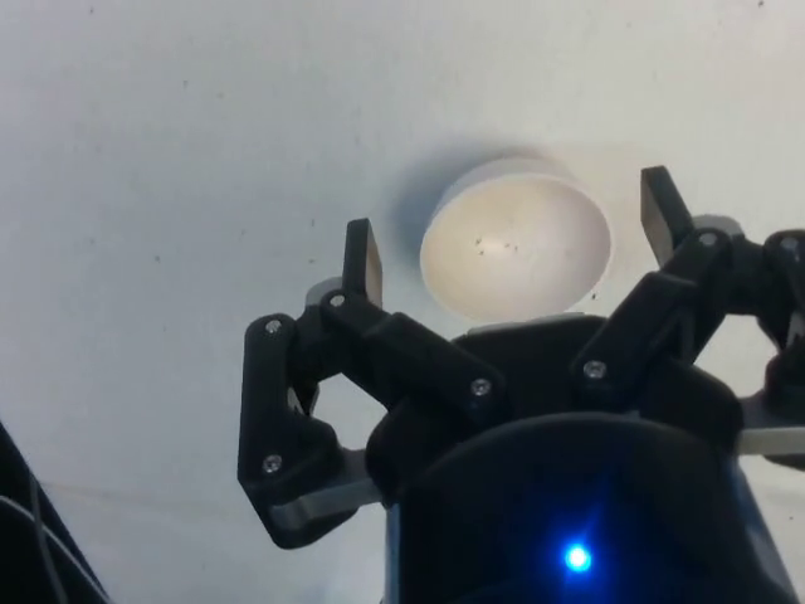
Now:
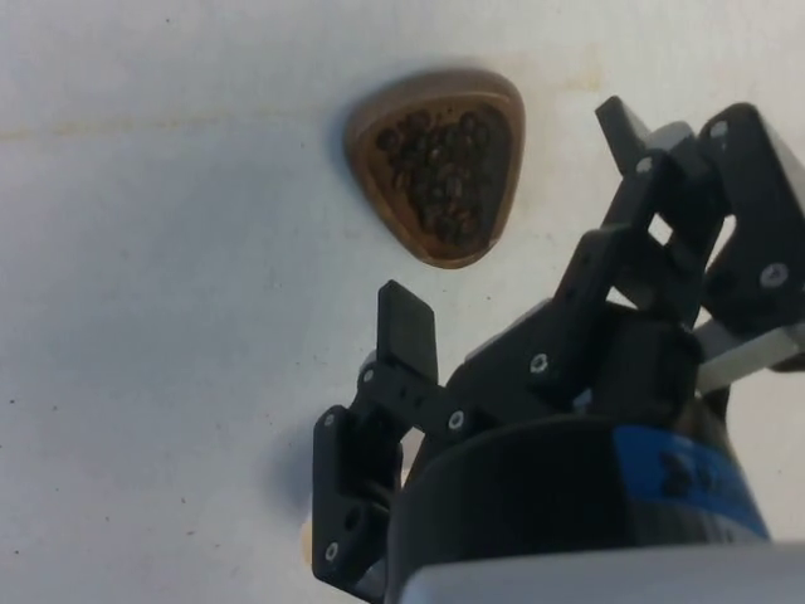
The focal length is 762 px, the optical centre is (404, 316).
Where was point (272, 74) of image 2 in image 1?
out of view
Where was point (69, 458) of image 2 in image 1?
[223, 157]
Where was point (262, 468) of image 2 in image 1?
[387, 197]
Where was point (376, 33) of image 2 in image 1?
out of view
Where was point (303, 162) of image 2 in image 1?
out of view
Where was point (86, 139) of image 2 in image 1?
out of view
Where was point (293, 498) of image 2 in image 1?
[408, 237]
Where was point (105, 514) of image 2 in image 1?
[242, 226]
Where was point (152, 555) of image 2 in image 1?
[275, 281]
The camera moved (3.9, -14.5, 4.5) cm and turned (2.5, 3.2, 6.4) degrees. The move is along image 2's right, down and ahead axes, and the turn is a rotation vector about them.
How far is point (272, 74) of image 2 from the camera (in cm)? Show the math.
Same point in image 1: out of view, so can't triangulate
Depth by eye: about 31.3 cm
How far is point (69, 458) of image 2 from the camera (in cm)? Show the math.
Same point in image 1: (223, 157)
Lens distortion: small
With the camera's turn undone = (223, 157) rotated by (-2.5, -3.2, -6.4) degrees = (164, 213)
Disparity in y = 213 - 458 = -245 px
Pixels from centre = 213 - 316 = -103 px
Depth = (focal length * move down - pixels from centre * move ahead) / disparity = (762 * (-14.5) - (-103) * 4.5) / (-245) = (-11049 - (-463.5)) / (-245) = -10585.5 / (-245) = 43.2 cm
